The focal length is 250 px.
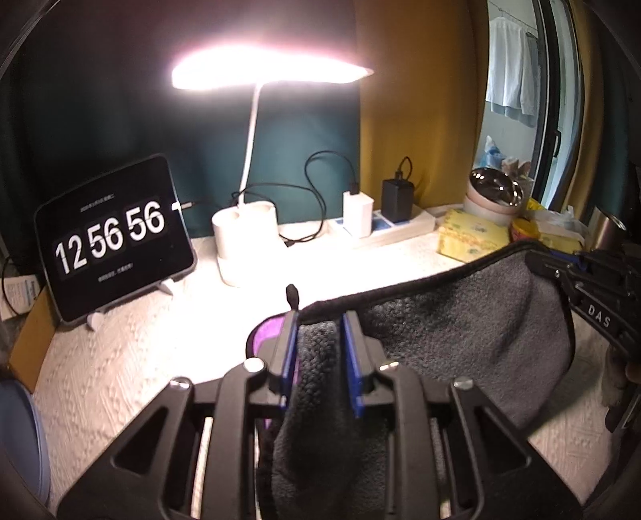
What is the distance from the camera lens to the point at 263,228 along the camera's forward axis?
0.330 metres

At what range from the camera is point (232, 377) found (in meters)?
0.071

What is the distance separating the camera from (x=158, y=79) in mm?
213

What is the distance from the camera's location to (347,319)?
0.364ft

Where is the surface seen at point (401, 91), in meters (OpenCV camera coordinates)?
(0.133, -0.268, 0.310)

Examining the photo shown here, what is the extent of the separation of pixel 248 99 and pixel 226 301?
0.269 meters

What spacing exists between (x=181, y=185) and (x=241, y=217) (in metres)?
0.119

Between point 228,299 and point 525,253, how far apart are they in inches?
12.69

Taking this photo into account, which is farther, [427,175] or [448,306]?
[427,175]

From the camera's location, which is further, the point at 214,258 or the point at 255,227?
the point at 214,258

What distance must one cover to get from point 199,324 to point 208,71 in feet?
0.826

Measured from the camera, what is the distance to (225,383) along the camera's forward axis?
6.8 centimetres

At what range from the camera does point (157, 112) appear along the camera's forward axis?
0.245 metres

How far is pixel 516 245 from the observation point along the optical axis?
0.515 feet

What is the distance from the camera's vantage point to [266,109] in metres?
0.283

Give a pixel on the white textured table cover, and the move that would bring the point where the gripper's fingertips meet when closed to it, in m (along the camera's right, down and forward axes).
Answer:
(119, 360), offset (-0.229, 0.082, 0.065)

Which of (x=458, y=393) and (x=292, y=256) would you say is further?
(x=292, y=256)

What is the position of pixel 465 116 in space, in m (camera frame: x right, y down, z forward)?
(0.268, -0.261, 0.333)
